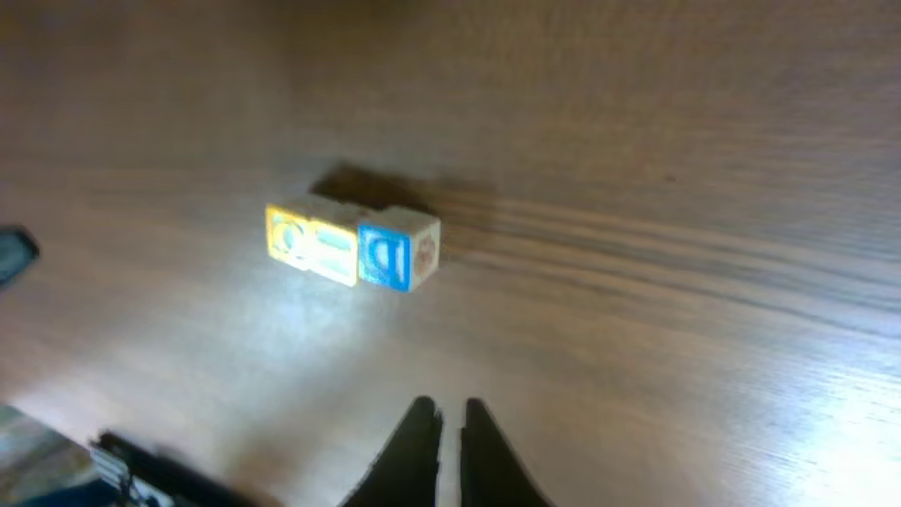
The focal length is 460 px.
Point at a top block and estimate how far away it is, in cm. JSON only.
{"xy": [399, 231], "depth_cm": 21.4}
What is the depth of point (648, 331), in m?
0.208
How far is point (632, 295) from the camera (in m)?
0.205
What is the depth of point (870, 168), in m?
0.152
